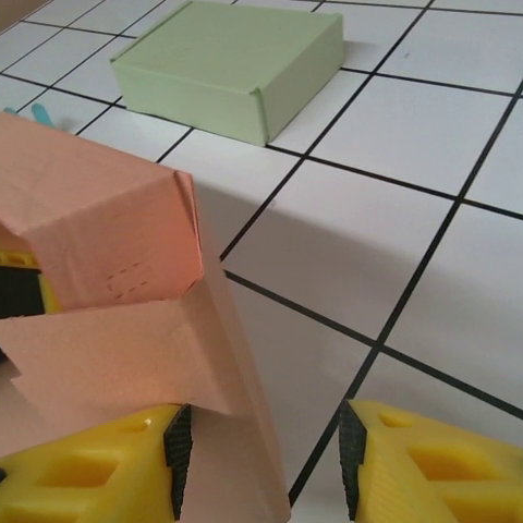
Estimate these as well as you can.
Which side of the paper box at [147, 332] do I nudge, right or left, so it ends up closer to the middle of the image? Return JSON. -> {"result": "left"}
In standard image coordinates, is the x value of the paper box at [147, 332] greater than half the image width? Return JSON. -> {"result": "no"}
